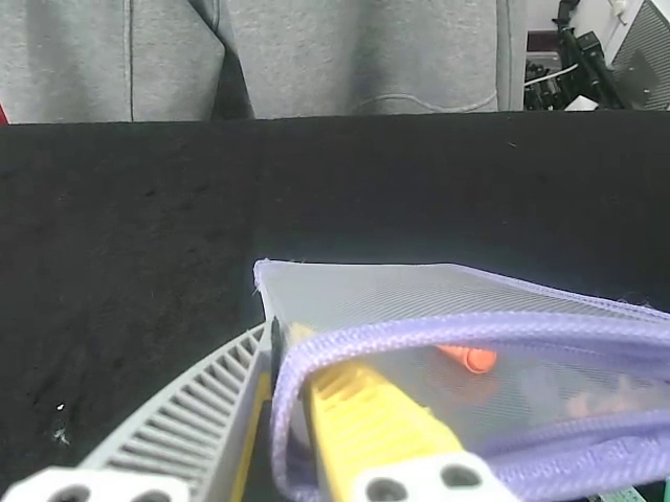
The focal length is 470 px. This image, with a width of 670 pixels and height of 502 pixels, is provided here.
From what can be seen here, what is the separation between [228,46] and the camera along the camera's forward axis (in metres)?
0.663

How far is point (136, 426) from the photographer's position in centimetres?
8.6

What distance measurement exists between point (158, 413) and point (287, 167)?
0.309m

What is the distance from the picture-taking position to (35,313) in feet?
1.074

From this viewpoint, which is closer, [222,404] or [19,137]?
[222,404]

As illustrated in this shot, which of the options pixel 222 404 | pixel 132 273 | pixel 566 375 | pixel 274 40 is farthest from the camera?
pixel 274 40

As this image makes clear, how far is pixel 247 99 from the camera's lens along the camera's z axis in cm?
73.0

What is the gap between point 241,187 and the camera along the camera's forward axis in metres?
0.378

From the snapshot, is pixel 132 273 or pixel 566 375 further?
pixel 132 273

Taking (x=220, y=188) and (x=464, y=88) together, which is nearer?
(x=220, y=188)

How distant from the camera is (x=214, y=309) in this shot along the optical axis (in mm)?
314

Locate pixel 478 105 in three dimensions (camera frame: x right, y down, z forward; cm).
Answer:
(22.1, -19.9, 67.8)

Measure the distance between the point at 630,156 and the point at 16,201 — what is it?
48.5cm

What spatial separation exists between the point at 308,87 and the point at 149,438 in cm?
58.2

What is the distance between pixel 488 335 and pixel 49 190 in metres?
0.397

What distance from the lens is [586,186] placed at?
343 millimetres

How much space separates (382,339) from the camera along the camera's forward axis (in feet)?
0.346

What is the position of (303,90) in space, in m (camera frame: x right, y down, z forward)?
(-0.027, -0.201, 0.618)

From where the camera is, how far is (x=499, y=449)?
13.0 cm

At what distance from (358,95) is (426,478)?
2.196 feet

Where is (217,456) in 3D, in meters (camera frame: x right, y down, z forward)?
(-0.019, 0.037, 0.083)

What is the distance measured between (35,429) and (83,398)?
0.097 feet

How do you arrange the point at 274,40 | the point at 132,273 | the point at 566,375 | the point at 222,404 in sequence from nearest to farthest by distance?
the point at 222,404 → the point at 566,375 → the point at 132,273 → the point at 274,40
